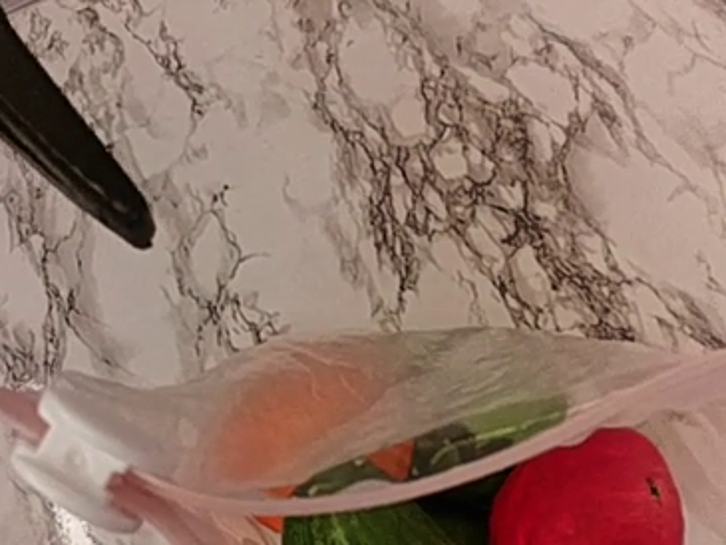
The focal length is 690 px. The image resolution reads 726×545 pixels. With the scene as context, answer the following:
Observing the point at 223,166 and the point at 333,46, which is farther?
the point at 333,46

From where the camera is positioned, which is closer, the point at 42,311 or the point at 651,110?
the point at 42,311

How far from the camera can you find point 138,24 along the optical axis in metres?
0.493

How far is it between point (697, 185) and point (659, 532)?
1.006 feet

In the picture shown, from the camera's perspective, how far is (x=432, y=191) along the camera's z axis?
17.13 inches

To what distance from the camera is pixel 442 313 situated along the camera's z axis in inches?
15.91

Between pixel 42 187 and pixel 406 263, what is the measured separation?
25.1 centimetres

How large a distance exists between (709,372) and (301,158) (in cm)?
29.5

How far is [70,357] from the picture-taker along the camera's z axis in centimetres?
38.7

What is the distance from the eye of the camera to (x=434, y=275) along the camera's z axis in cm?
41.3

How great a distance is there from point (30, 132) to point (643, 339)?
39.0cm

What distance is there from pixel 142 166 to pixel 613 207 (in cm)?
31.4

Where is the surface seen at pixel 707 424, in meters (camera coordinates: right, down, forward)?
(0.213, 0.089, 0.380)

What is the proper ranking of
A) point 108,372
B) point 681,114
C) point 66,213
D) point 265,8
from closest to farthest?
point 108,372
point 66,213
point 681,114
point 265,8

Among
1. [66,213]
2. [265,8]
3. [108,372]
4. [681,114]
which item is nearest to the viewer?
[108,372]

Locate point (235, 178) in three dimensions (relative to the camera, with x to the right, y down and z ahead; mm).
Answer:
(-82, -61, 437)

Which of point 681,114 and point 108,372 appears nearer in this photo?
point 108,372

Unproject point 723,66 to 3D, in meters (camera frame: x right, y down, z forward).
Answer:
(0.294, -0.165, 0.489)

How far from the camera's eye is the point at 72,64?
1.566ft

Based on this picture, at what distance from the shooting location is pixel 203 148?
446 mm

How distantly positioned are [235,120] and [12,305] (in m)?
0.194

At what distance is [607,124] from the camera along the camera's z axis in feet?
1.512

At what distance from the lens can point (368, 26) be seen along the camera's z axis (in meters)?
0.490
